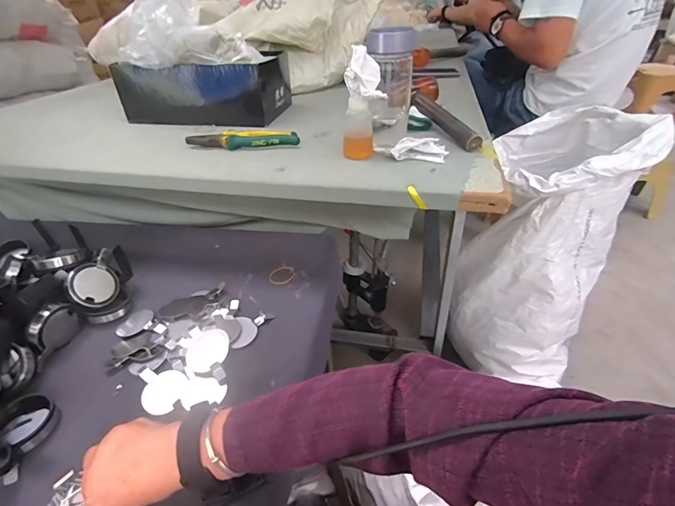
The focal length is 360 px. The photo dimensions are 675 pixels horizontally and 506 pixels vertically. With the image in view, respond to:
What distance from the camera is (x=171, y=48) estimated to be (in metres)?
0.68

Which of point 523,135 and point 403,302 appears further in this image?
point 403,302

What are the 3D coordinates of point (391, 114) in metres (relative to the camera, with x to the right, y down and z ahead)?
(0.087, -0.225, 0.591)

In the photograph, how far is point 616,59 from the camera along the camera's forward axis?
1.01 metres

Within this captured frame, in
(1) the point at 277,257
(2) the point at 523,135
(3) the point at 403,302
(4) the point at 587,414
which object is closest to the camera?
(4) the point at 587,414

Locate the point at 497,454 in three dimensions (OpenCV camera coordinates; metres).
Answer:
(0.096, 0.122, 0.219)

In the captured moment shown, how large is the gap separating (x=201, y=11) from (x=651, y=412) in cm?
111.3

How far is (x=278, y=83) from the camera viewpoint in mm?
838

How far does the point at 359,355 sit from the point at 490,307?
41.5 cm

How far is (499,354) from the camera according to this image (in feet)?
2.84

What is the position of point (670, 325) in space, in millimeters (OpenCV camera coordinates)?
(1046, 229, 1142)

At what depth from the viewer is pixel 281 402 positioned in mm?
319

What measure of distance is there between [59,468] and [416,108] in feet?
2.53

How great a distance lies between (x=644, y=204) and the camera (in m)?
1.63

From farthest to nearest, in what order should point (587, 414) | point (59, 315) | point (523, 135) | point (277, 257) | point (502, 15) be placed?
1. point (502, 15)
2. point (523, 135)
3. point (277, 257)
4. point (59, 315)
5. point (587, 414)

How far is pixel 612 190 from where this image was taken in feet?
2.37

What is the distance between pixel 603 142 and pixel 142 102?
3.232 ft

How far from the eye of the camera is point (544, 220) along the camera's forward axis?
2.283 ft

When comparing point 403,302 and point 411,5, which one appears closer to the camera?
point 403,302

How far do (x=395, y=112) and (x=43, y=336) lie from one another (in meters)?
0.61

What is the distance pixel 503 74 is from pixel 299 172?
0.97 m

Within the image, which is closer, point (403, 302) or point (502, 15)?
point (502, 15)

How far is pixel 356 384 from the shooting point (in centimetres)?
30.7
